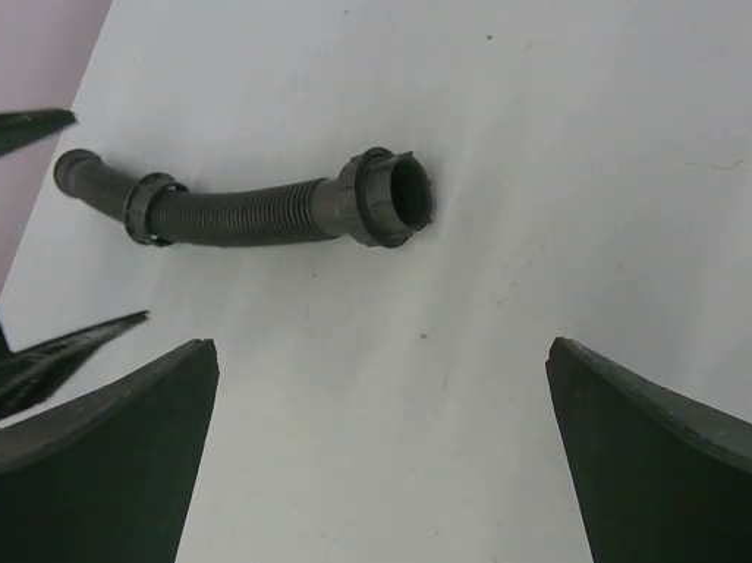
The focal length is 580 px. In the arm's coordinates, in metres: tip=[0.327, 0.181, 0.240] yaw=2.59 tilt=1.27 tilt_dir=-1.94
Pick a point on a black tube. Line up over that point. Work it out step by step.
Black tube: pixel (377, 200)
Spot straight below the gripper: (581, 419)
Offset right in the picture ≈ -0.100 m
Offset up in the picture ≈ 0.139 m
Picture right, in the arm's axes = (cos(yaw), sin(yaw)) = (cos(2.59), sin(2.59)) = (-0.852, 0.524)
Picture up, in the arm's axes = (-sin(yaw), cos(yaw)) = (-0.524, -0.852)
Move = offset right × picture right + offset up × picture up = -0.100 × (-0.852, 0.524) + 0.139 × (-0.524, -0.852) = (0.012, -0.171) m
Target = tip + move = (0.327, 0.181) + (0.012, -0.171) = (0.339, 0.010) m
Distance to move = √(0.012² + (-0.171)²) = 0.171 m
Already lined up (within 0.02 m)? 0.171 ≥ 0.02, so no
